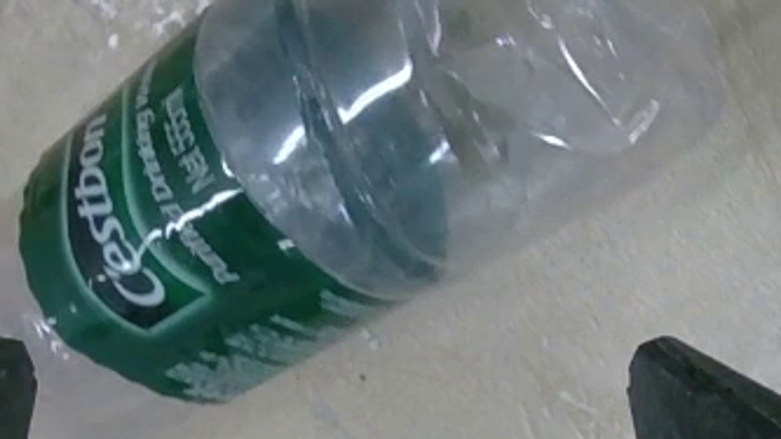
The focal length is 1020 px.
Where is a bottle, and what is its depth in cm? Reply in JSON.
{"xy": [442, 76], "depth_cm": 15.1}
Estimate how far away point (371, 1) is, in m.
0.153
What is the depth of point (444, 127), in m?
0.153
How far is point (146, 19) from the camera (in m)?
0.225
